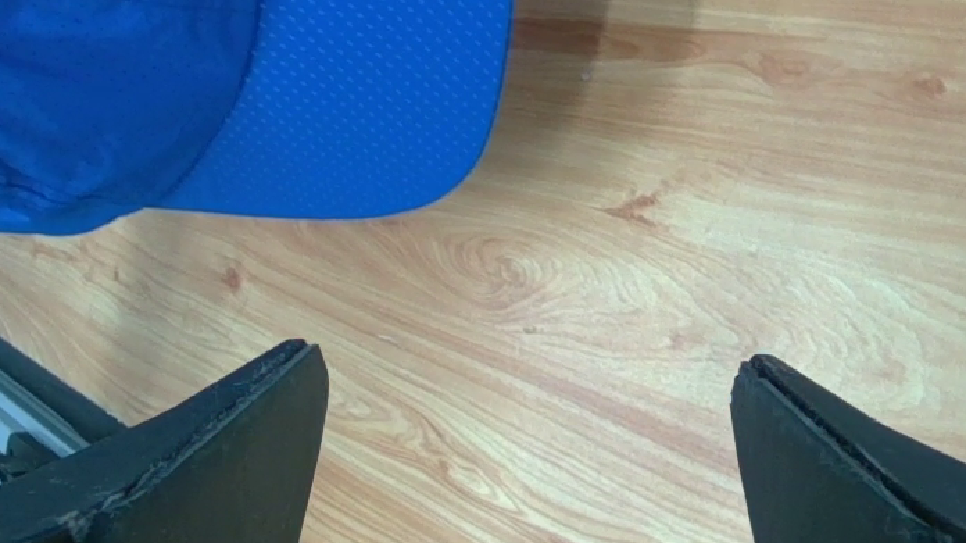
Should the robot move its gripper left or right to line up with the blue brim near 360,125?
left

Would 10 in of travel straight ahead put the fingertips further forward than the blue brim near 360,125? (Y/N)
Y

